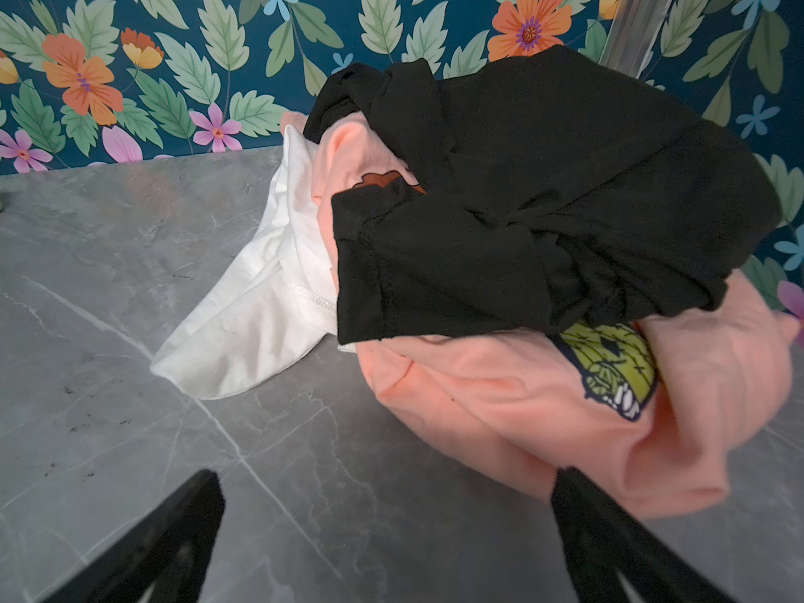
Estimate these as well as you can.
Pointing the fingers straight at the black garment at column 596, row 206 calls for a shift of ten centimetres right and five centimetres up.
Horizontally, the white cloth at column 264, row 315 is offset from the gripper to the left.
The white cloth at column 264, row 315 lies ahead of the gripper tips, along the gripper axis, by eleven centimetres.
Compared with the fingertips, the peach garment at column 492, row 396 sits off to the side by four centimetres right.
